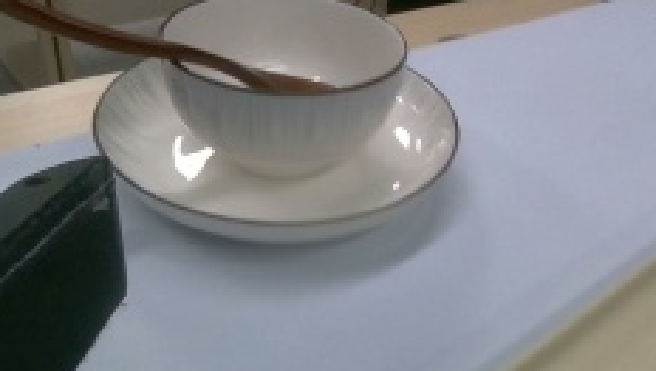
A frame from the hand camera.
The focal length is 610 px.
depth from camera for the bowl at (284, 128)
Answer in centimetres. 25.1 cm
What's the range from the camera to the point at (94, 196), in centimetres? 8.4 cm
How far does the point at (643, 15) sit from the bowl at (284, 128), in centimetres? 48.4 cm
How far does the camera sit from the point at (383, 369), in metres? 0.229 m
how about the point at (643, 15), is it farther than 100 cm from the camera no
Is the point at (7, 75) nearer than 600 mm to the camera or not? no
